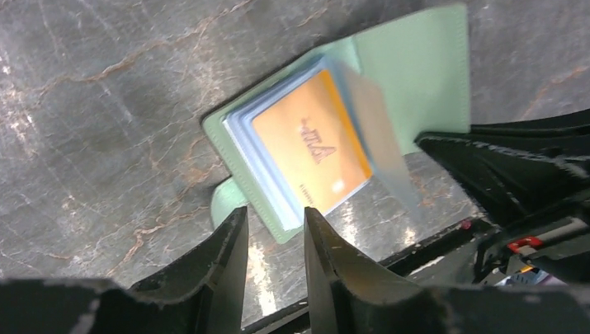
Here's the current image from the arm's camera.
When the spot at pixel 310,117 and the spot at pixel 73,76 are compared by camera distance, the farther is the spot at pixel 310,117.
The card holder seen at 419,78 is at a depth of 221 mm.
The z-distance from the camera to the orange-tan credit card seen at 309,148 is 224 mm.
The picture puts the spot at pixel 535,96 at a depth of 337 mm.
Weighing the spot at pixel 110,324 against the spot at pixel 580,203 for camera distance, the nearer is the spot at pixel 110,324.
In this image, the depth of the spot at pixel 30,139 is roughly 159 mm.
